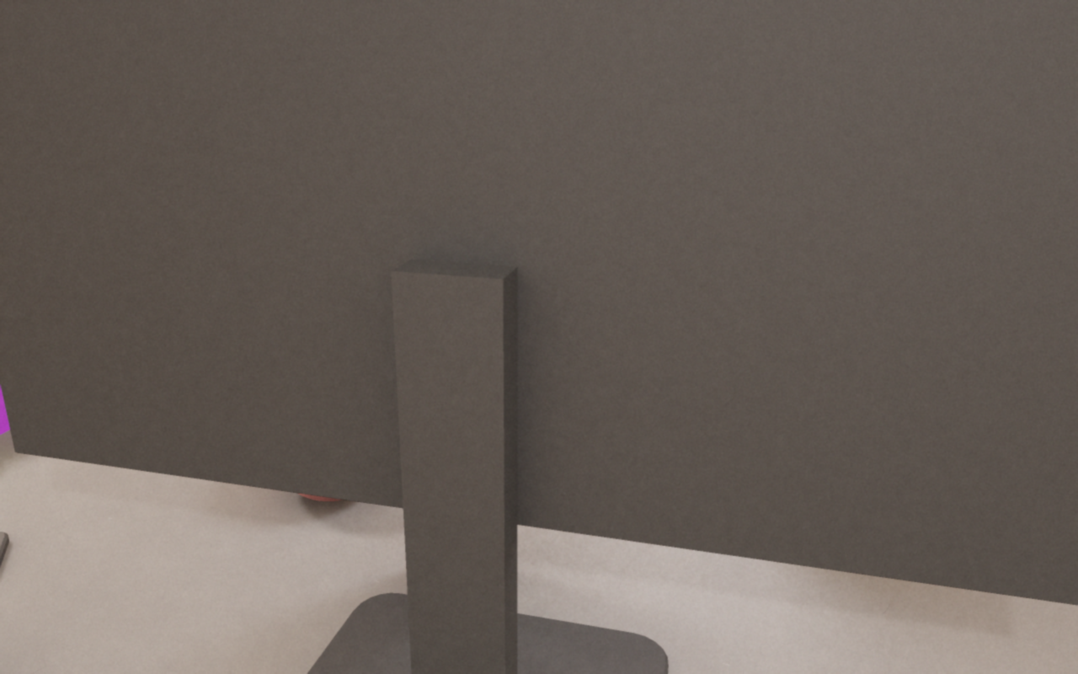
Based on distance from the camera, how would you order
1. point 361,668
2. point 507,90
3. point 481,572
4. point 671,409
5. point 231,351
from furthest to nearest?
point 361,668, point 231,351, point 481,572, point 671,409, point 507,90

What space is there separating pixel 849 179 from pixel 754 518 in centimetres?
17.0

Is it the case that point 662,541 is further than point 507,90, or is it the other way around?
point 662,541

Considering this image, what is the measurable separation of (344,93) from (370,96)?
13mm

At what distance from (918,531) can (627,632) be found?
9.00 inches

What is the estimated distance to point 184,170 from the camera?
42.5 centimetres

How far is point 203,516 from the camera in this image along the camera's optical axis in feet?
2.311

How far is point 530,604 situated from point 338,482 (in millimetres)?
203

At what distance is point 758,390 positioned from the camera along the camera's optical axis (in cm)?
38.6

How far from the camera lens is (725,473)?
1.324 feet

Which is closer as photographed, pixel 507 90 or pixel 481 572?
pixel 507 90

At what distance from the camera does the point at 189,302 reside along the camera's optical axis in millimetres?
450

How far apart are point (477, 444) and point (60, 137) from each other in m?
0.280

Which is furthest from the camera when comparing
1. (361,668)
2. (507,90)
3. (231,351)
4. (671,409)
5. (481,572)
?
(361,668)

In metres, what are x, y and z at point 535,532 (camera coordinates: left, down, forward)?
(0.003, 0.164, 0.685)

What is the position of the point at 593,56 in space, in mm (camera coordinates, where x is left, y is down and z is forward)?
(-24, -123, 358)

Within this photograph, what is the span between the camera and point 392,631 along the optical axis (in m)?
0.549

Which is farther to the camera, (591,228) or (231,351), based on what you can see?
(231,351)

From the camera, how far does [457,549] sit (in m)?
0.425

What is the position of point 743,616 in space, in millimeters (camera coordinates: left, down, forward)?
(-146, 200, 583)

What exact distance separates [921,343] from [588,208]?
0.160m

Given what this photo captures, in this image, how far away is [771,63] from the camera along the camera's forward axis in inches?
13.44

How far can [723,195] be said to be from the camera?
363 millimetres
